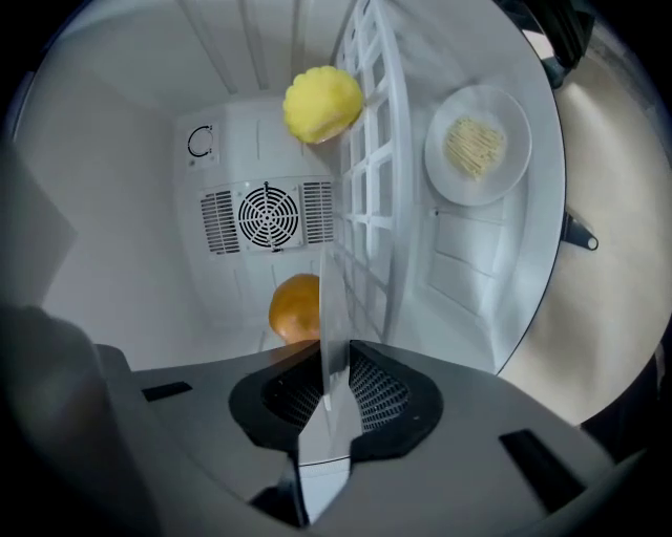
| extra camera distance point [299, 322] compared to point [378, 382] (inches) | 2.3 |
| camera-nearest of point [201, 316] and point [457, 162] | point [457, 162] |
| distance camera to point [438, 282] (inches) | 9.1 |
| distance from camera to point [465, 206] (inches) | 6.3 |
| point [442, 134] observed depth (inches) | 6.0 |
